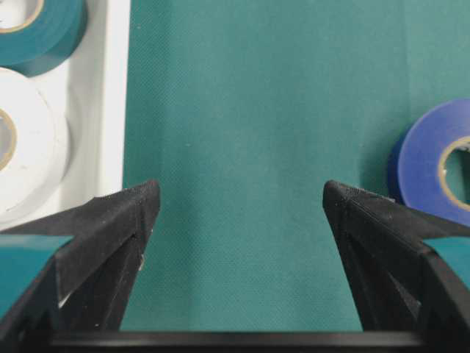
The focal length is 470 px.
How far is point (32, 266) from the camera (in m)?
0.090
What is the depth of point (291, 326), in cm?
22.5
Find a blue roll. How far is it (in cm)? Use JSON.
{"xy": [34, 47], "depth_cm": 23.2}
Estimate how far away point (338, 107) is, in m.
0.247
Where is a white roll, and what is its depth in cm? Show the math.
Location: (33, 134)
Endpoints: (34, 86), (34, 209)
Size in pixels = 209 − 86 = 123 px
True size ≈ 6.1 cm
Distance from the camera = focal length × true size ÷ size in pixels = 470 × 6.1 ÷ 123 = 23.3 cm
